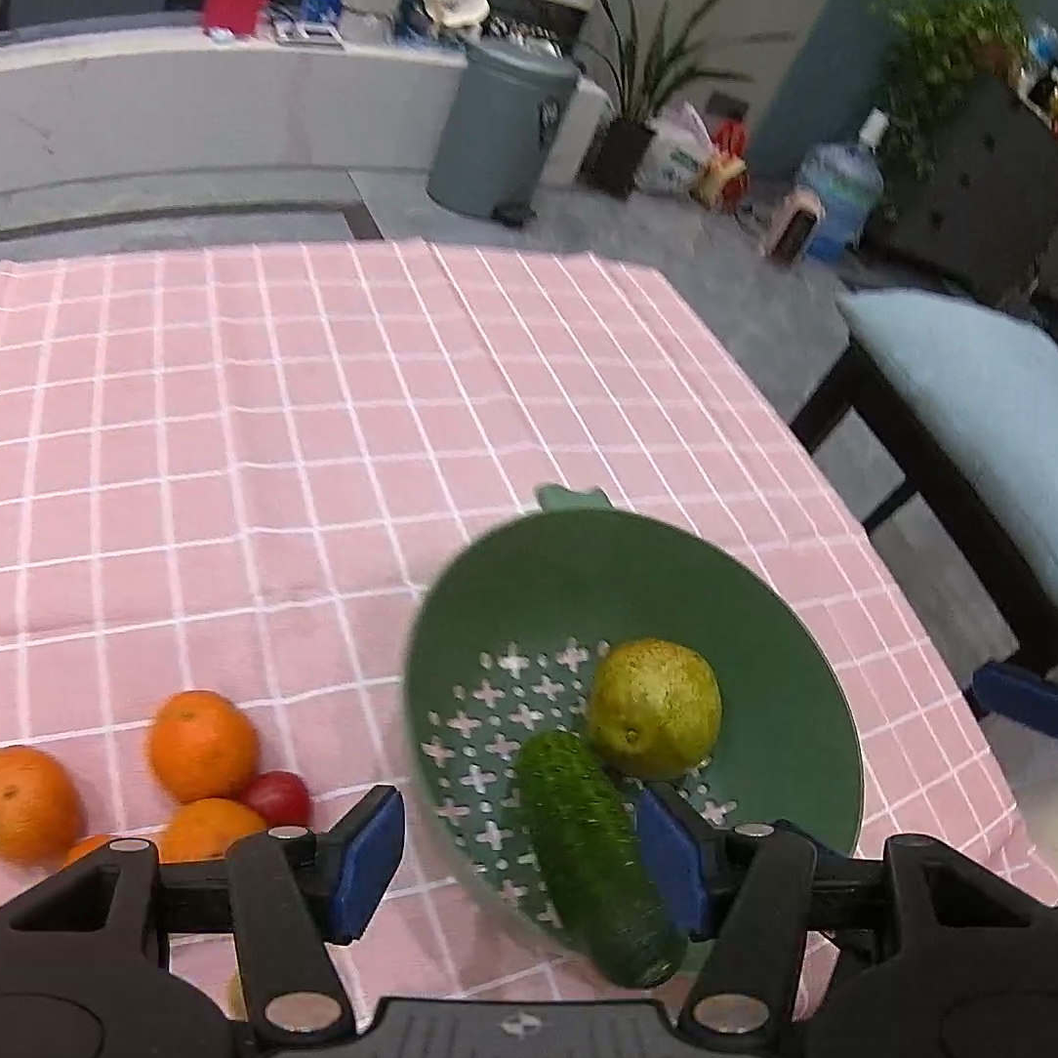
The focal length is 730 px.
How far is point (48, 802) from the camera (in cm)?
21.9
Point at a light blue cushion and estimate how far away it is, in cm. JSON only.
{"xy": [1034, 463], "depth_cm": 52.1}
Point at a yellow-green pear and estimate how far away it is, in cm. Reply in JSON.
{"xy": [656, 709], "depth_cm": 29.5}
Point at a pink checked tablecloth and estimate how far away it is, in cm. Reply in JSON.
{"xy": [125, 415], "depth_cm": 36.2}
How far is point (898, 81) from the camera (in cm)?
172.5
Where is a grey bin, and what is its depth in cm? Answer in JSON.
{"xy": [503, 127], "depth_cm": 127.3}
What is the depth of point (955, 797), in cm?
40.5
